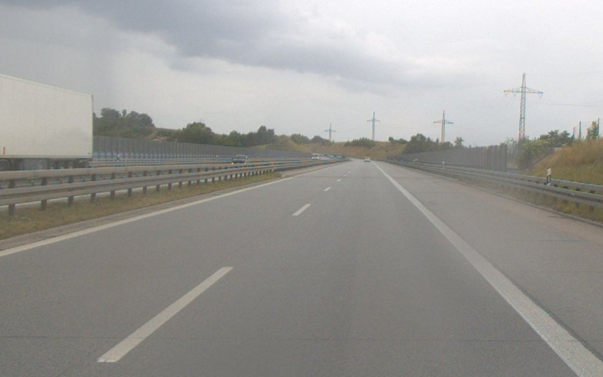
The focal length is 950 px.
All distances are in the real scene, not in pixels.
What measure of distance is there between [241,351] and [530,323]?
2.75 meters

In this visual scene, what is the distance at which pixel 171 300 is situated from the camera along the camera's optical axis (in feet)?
33.7

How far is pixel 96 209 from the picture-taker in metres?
25.3

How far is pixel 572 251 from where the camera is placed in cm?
1546

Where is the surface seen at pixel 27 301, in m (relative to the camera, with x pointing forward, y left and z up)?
(10.17, 2.82, -1.11)

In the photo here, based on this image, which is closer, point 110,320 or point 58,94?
point 110,320

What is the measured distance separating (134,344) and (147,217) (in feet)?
52.5

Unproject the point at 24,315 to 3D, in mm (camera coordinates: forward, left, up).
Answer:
(9248, 2588, -1138)

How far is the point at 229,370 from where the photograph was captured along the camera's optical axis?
696 cm

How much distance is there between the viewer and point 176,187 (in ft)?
123

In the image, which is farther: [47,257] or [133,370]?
[47,257]

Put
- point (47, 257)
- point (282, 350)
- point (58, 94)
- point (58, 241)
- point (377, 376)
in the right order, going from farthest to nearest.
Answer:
point (58, 94)
point (58, 241)
point (47, 257)
point (282, 350)
point (377, 376)

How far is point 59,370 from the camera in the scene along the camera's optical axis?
7.04m

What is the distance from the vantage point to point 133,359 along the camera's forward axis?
736 centimetres

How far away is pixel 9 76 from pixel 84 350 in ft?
97.0

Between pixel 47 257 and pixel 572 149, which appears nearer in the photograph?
pixel 47 257

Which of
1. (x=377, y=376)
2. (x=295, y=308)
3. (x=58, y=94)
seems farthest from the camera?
(x=58, y=94)

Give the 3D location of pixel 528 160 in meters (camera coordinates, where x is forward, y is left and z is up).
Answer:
(54.99, -13.40, 1.58)

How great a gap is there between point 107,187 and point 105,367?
20413mm

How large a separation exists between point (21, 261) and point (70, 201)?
11.0 meters

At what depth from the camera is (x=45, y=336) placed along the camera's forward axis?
8.17m

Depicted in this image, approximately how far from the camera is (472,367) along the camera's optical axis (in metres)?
6.84

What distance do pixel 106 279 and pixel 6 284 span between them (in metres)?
1.15
